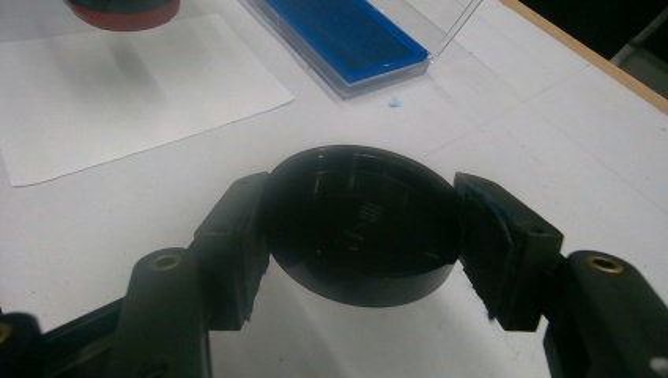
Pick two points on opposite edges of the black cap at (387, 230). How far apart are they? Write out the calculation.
Real span ~ 4.6 cm
Edge pixels: (260, 206), (459, 245)
Apparent span = sqrt((459 - 260)**2 + (245 - 206)**2) = 203 px
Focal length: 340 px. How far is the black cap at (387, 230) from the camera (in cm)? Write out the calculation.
Distance = focal length * real span / apparent span = 340 * 4.6 / 203 = 7.7 cm
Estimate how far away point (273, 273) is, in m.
0.151
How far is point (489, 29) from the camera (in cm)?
35.4
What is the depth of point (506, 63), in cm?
31.7
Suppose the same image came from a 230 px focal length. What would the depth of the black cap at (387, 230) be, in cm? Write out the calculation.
Distance = focal length * real span / apparent span = 230 * 4.6 / 203 = 5.2 cm
